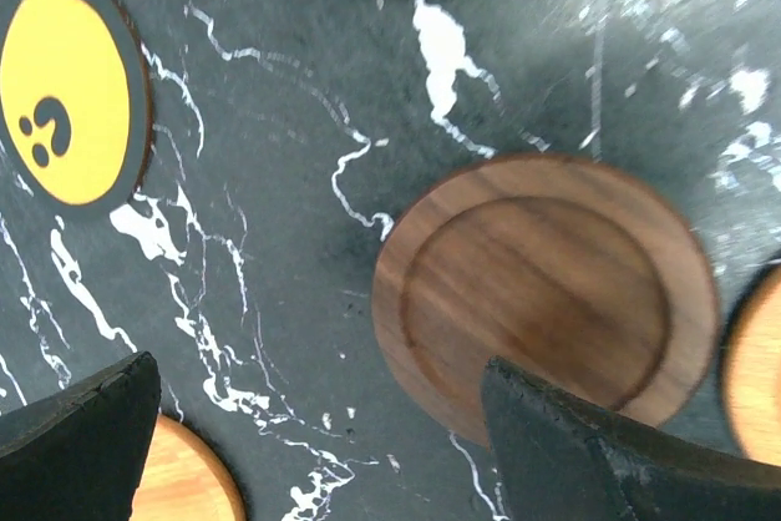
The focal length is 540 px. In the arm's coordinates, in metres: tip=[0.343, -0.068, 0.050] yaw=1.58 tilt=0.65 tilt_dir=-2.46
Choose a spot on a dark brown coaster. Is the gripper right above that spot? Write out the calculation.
Dark brown coaster: at (547, 296)
Where the gripper would land: (363, 319)
Gap right in the image ≈ 0.054 m
Gap up in the image ≈ 0.020 m
Image right, in the arm's axes = (cos(yaw), sin(yaw)) = (cos(1.58), sin(1.58)) = (-0.009, 1.000)
Image up, in the arm's axes = (-sin(yaw), cos(yaw)) = (-1.000, -0.009)
Move = gap right · image right + gap up · image up = 0.054 · (-0.009, 1.000) + 0.020 · (-1.000, -0.009) = (-0.020, 0.054) m
New position = tip + move = (0.343, -0.068) + (-0.020, 0.054) = (0.323, -0.014) m
Distance to move = √((-0.020)² + 0.054²) = 0.058 m
Lined up (within 0.02 m)? 0.058 ≥ 0.02, so no
